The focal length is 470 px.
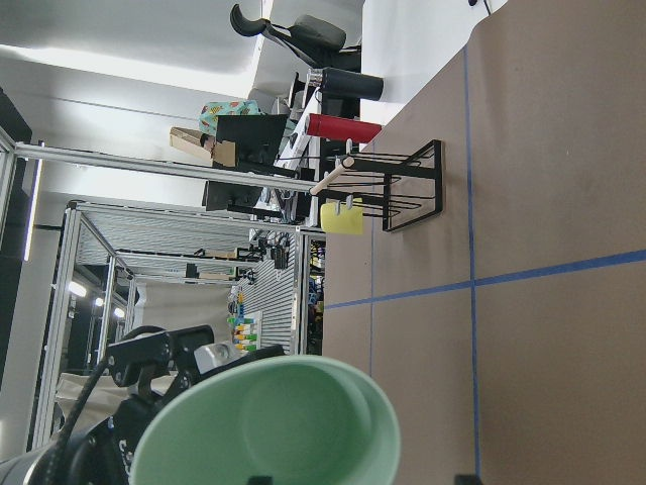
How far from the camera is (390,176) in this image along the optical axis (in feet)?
3.354

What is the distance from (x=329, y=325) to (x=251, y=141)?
1233mm

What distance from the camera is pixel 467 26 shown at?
0.979m

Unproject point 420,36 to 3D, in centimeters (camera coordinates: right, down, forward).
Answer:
(25.1, -52.7, 120.4)

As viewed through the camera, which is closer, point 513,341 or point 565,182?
point 565,182

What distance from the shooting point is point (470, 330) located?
70.1 cm

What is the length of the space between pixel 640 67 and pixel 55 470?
629mm

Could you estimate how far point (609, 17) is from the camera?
0.500m

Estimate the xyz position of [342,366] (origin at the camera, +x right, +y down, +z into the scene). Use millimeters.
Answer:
(10, 67, 248)

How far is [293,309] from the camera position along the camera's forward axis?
2112 mm

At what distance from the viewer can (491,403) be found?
641 mm

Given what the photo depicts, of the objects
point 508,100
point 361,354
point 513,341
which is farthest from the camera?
point 361,354

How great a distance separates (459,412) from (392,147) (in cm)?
58.4

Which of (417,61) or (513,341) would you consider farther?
(417,61)

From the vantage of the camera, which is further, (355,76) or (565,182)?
(355,76)

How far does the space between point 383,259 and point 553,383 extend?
1.776 feet

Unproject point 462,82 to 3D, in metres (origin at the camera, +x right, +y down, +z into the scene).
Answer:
(0.234, -0.265, 0.780)

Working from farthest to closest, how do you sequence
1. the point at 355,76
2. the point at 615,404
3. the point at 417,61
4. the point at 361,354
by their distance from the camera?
the point at 355,76 → the point at 417,61 → the point at 361,354 → the point at 615,404

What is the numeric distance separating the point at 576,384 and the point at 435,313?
31.5 cm

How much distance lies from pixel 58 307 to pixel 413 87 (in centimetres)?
153.4

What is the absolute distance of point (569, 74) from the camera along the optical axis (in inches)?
21.63

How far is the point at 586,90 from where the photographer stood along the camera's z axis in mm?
523

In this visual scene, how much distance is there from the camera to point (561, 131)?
55.5 centimetres
